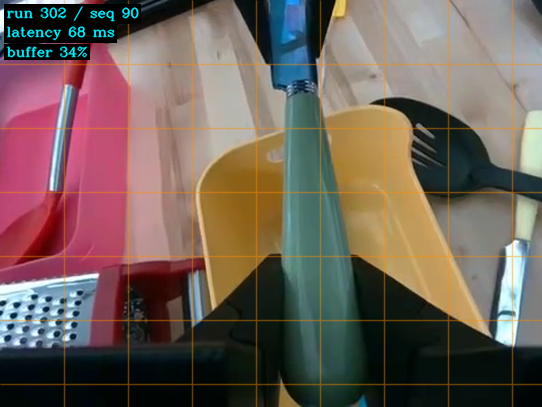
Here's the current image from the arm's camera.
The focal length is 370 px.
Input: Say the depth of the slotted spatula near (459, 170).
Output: Roughly 27.5 cm.
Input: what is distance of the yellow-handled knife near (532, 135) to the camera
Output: Roughly 26.9 cm.
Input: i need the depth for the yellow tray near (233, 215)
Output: Roughly 26.8 cm.
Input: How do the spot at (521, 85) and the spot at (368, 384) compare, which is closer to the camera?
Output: The spot at (368, 384).
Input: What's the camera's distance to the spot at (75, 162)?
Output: Roughly 39.1 cm.
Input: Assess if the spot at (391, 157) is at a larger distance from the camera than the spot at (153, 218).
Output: Nope.
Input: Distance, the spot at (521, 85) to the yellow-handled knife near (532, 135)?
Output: Roughly 5.9 cm.
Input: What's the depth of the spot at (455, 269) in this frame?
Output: Roughly 19.6 cm.
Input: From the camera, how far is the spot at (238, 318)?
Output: Roughly 6.8 cm.
